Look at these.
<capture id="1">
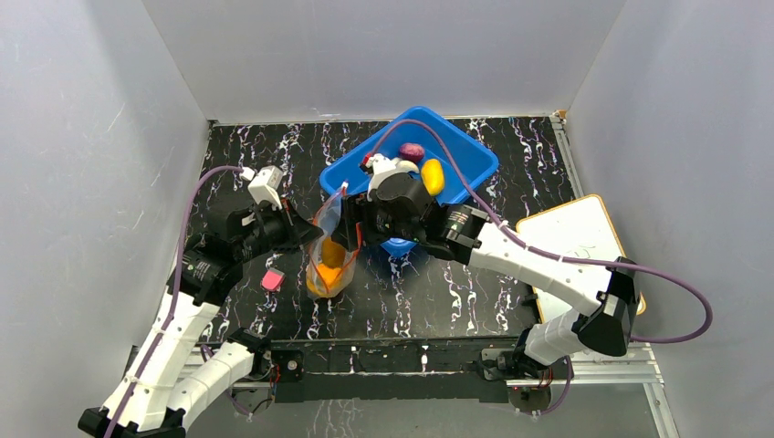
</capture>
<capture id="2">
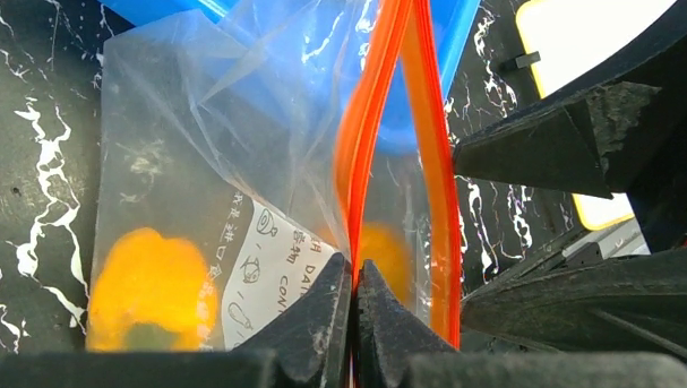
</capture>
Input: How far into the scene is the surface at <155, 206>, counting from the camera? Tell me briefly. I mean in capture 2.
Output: About 0.331 metres.
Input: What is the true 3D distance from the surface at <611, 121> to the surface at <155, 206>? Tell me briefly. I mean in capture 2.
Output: Around 0.274 metres.
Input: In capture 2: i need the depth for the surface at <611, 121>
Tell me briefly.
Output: About 0.178 metres.
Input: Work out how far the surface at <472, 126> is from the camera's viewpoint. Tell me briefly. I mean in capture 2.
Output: 0.556 metres from the camera.
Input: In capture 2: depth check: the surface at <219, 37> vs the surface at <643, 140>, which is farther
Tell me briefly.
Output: Probably the surface at <219, 37>.
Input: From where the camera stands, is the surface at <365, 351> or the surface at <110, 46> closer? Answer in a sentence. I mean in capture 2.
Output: Pretty sure it's the surface at <365, 351>.
